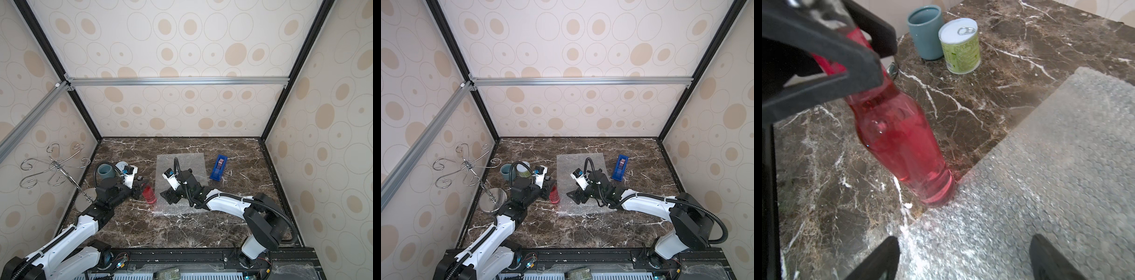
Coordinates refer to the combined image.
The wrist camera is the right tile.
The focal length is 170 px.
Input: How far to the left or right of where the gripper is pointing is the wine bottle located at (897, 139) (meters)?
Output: From here, 0.05 m left.
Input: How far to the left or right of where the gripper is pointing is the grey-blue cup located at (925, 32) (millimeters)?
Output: Just about 80 mm left.
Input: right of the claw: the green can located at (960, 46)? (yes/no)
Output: no
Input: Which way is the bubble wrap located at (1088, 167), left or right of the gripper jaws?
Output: Easy: right.
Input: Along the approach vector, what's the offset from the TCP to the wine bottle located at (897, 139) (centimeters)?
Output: 5 cm.
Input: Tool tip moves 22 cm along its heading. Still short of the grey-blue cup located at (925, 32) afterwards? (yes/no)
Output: yes
